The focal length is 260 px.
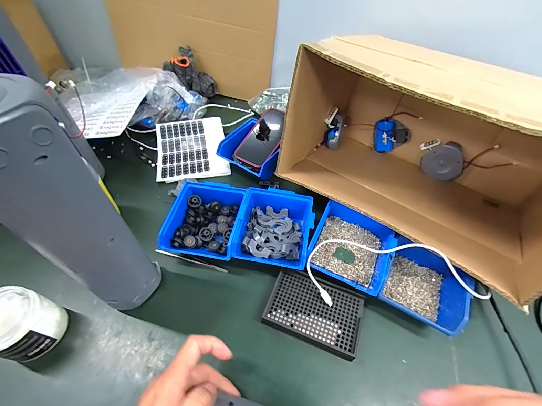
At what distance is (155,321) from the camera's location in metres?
0.392

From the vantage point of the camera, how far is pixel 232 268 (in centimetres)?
44.4

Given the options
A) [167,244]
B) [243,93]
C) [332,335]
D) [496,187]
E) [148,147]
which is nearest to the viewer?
[332,335]

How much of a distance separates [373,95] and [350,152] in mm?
135

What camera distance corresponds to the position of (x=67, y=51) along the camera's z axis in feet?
3.073

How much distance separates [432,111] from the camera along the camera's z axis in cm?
54.9

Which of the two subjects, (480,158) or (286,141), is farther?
(480,158)

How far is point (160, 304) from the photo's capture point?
1.335 ft

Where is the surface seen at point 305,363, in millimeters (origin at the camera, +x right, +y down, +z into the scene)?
(47, 218, 356)

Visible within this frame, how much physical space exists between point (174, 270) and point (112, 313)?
0.341 feet

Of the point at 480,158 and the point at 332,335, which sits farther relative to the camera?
the point at 480,158

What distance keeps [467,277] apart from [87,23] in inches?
55.85

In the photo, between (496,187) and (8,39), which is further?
(496,187)

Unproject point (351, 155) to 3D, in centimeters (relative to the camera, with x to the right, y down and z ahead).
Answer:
(19.5, -11.6, 63.4)

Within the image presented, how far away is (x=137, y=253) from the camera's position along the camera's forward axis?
1.168ft

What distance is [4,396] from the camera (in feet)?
1.108

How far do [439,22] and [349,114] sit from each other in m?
0.439

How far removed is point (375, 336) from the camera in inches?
14.60

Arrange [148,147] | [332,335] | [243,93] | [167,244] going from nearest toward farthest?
[332,335]
[167,244]
[148,147]
[243,93]

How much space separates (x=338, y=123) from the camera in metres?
0.574

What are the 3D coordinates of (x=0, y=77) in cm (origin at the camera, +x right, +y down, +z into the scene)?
(-21.4, -10.0, 20.6)

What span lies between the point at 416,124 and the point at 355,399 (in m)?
0.532

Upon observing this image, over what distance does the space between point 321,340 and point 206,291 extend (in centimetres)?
18.8
